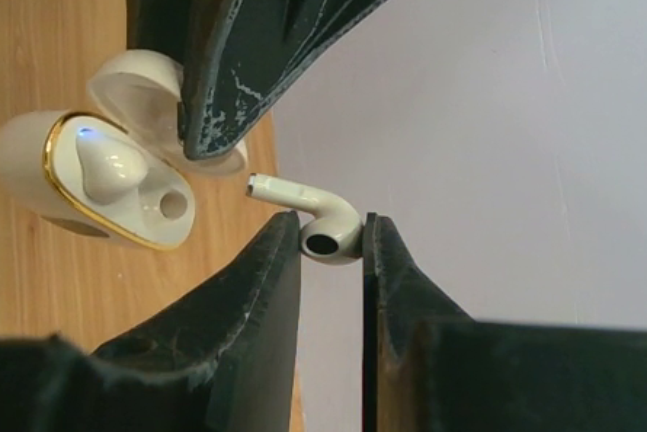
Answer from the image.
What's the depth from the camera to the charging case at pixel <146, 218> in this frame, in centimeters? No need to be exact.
16cm
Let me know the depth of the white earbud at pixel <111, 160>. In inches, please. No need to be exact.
6in
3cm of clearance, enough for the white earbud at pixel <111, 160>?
yes
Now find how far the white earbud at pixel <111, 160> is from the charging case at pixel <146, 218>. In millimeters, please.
22mm
